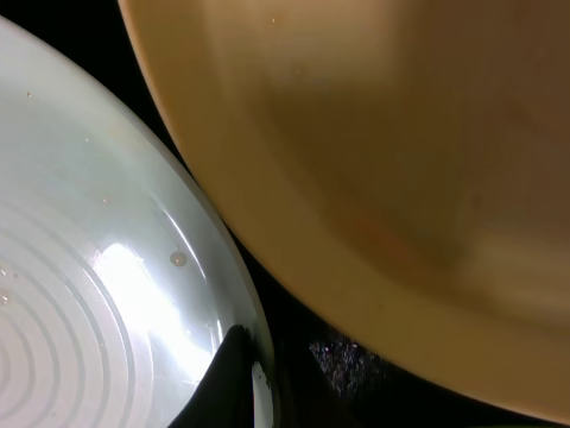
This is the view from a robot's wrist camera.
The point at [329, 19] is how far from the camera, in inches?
Around 3 in
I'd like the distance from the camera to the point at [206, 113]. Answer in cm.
Around 7 cm
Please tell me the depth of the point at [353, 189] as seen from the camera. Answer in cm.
Around 8 cm
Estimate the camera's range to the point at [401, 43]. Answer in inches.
Around 3 in
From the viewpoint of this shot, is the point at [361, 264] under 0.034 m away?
No
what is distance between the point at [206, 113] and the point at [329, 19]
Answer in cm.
Around 3 cm
